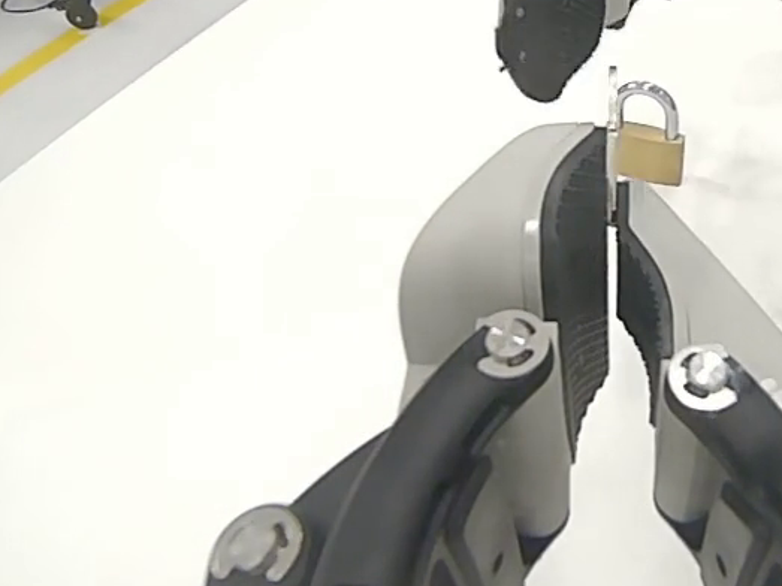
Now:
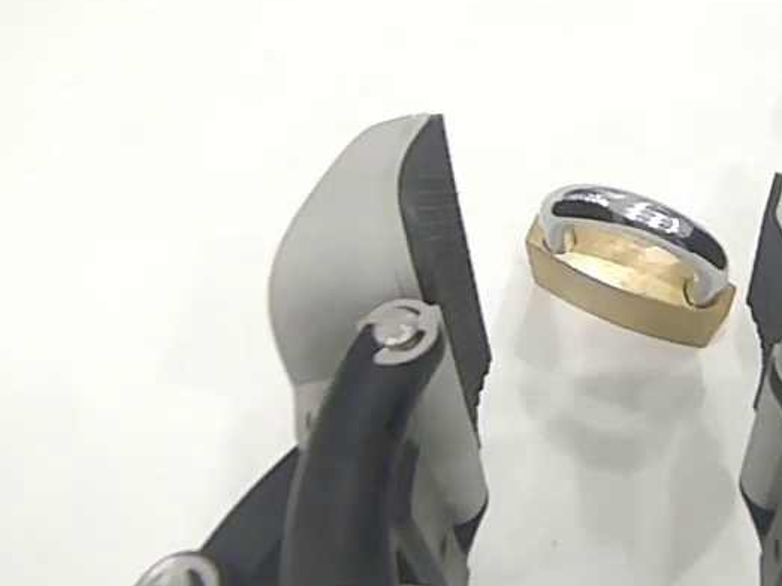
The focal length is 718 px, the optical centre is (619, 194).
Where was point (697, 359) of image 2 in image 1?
[676, 189]
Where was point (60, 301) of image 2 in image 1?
[402, 185]
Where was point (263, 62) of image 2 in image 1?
[480, 108]
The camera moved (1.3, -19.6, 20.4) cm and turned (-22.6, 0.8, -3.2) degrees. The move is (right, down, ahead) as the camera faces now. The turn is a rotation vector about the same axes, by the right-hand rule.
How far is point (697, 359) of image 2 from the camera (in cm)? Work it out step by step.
Same point in image 1: (676, 189)
Lens distortion: small
Corrected for the turn = (676, 189) rotated by (22.6, -0.8, 3.2) degrees = (679, -107)
Disparity in y = -107 - 359 = -466 px
Pixels from centre = -107 - 194 = -301 px
Depth = (focal length · move down - pixels from centre · move ahead) / disparity = (718 · (-19.6) - (-301) · 20.4) / (-466) = (-14072.8 - (-6140.4)) / (-466) = -7932.4 / (-466) = 17.0 cm
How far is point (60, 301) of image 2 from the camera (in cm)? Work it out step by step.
Same point in image 1: (402, 185)
Lens distortion: too large to triangulate
Depth by eye ≈ 17.1 cm
